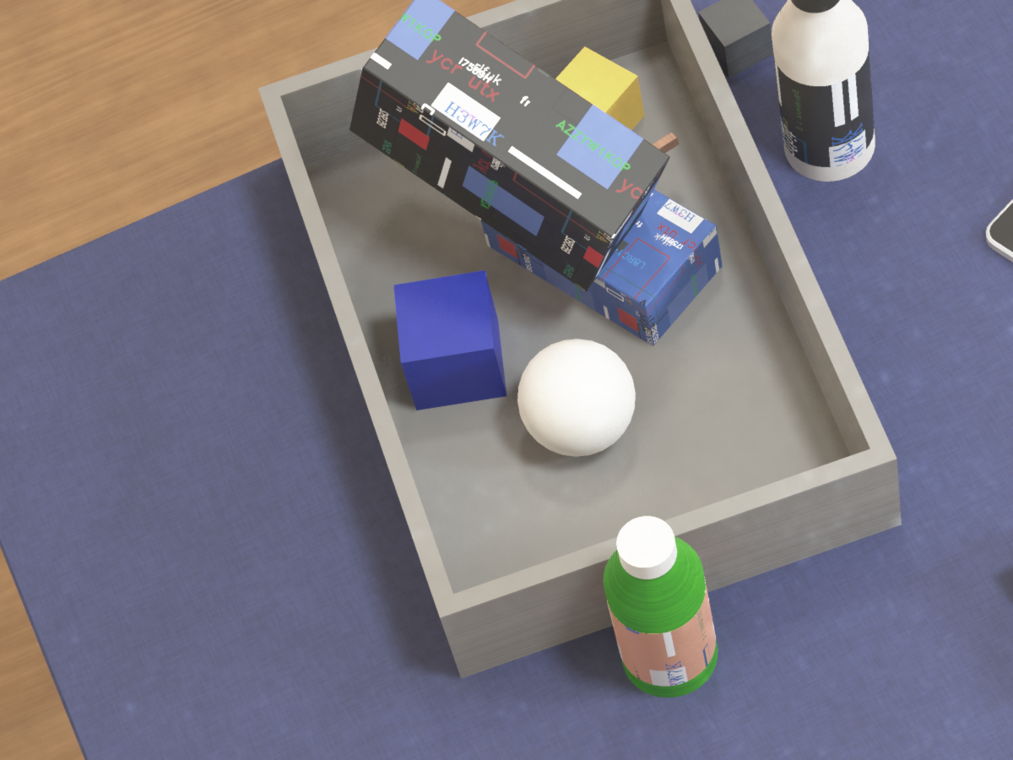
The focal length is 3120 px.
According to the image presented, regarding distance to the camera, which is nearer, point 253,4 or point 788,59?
point 788,59

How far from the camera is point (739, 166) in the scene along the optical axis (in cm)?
180.9

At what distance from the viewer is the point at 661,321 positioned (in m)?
1.812

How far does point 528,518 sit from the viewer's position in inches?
69.84

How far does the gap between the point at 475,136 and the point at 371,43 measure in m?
1.118

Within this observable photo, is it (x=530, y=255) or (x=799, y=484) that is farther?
(x=530, y=255)

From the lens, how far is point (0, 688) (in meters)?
2.523

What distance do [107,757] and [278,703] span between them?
9.9 centimetres

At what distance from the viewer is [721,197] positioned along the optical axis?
186.9 centimetres

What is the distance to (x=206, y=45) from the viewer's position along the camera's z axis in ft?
9.305

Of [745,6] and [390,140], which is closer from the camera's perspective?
[390,140]

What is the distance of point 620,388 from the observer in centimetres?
175.0

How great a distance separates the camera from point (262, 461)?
1822 mm

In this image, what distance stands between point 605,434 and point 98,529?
0.305m

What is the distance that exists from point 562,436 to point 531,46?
0.915ft

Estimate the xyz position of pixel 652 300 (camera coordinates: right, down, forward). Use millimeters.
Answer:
(83, -46, 1786)

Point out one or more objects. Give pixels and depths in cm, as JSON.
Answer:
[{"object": "box", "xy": [505, 140], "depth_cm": 171.2}]

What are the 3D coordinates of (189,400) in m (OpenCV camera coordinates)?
(-0.188, 0.012, 1.851)
